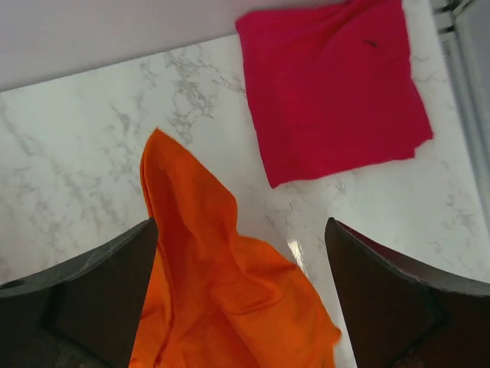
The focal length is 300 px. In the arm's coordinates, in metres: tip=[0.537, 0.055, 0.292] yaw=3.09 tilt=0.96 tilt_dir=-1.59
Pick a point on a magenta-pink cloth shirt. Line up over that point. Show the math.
Magenta-pink cloth shirt: pixel (337, 85)
Where the gripper would land: (251, 218)
Offset right in the image ≈ 0.115 m
Offset up in the image ≈ 0.170 m
Image right, in the arm's axes = (cos(yaw), sin(yaw)) = (cos(3.09), sin(3.09)) = (-0.999, 0.052)
Image up, in the arm's axes = (-sin(yaw), cos(yaw)) = (-0.052, -0.999)
Move = offset right × image right + offset up × image up = 0.115 × (-0.999, 0.052) + 0.170 × (-0.052, -0.999) = (-0.124, -0.164) m
Goal = tip + move = (0.537, 0.055) + (-0.124, -0.164) = (0.413, -0.109) m
Distance to move = √((-0.124)² + (-0.164)²) = 0.206 m
Lined up already (within 0.02 m)? 0.206 ≥ 0.02, so no
